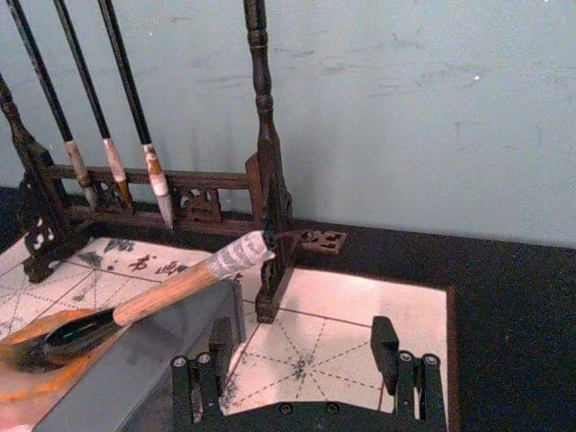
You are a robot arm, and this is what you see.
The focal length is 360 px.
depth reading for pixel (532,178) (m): 0.320
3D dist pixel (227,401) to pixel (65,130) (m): 0.259
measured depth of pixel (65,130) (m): 0.303
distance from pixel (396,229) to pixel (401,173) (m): 0.067
